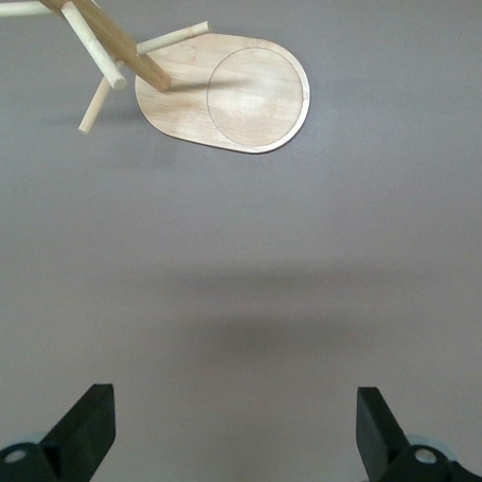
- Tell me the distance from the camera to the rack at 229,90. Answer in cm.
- Somewhere near 50.8 centimetres.
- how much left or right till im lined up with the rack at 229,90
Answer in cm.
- Roughly 3.2 centimetres to the left for the rack at 229,90.
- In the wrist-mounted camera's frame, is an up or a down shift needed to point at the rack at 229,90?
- The answer is up.
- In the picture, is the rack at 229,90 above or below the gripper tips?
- In the picture, the rack at 229,90 is above the gripper tips.
